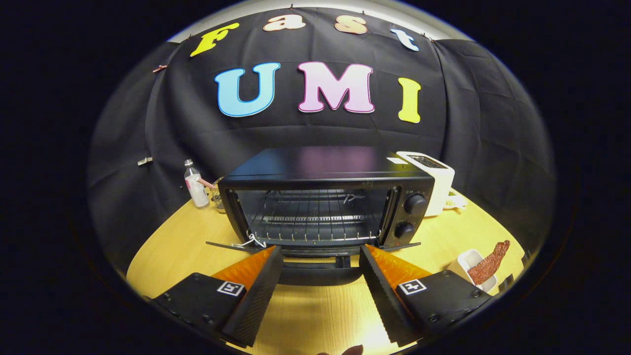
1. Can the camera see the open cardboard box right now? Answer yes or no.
no
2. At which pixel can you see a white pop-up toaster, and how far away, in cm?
(x=443, y=184), 33.3 centimetres
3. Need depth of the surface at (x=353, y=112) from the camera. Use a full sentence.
The camera sees the surface at (x=353, y=112) at a depth of 67.5 centimetres.
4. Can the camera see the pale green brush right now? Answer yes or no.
no
